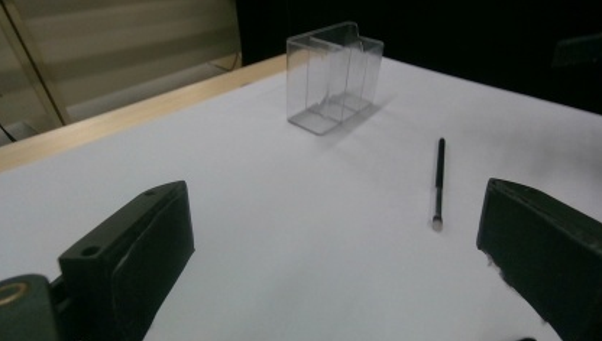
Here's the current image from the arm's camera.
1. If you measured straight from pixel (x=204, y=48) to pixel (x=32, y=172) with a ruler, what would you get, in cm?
146.4 cm.
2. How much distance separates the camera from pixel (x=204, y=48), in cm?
160.6 cm.
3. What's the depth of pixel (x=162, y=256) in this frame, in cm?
7.5 cm.
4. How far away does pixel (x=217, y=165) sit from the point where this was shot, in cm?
32.6 cm.
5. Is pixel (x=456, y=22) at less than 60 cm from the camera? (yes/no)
No.
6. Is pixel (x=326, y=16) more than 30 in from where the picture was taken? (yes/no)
Yes.
